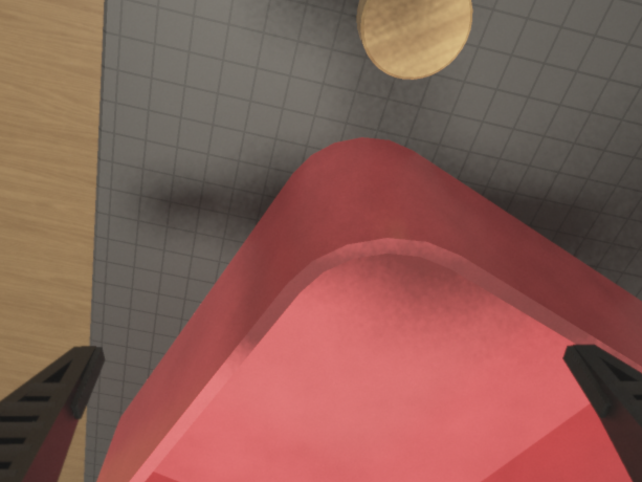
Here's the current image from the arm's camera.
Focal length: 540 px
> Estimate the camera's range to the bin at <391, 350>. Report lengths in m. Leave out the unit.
0.29
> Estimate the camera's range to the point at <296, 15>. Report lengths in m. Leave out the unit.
0.20
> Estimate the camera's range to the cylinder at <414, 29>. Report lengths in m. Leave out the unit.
0.19
